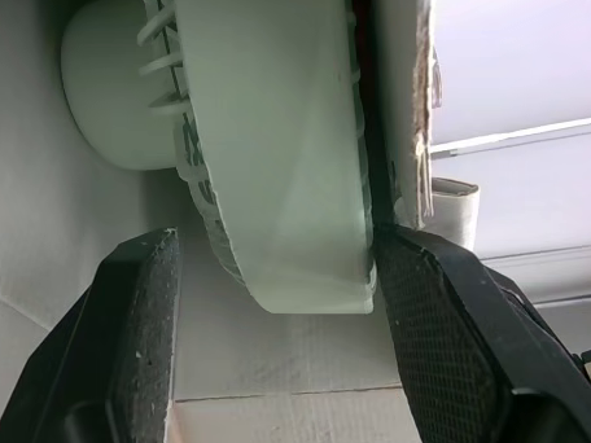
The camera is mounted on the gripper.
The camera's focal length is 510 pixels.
what depth is the pale green fan at x=263, y=95 at
Give it in centimeters. No need to be exact. Just the number.
=> 8
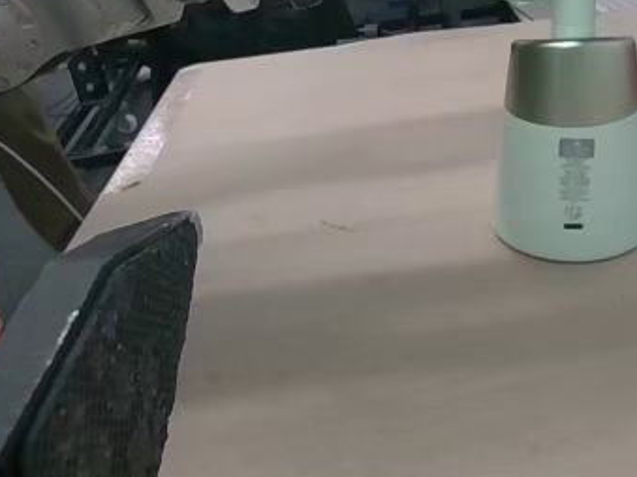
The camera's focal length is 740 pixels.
what depth is pixel x=94, y=395 at
Give it in centimeters. No need to be exact. Just the number.
=> 7
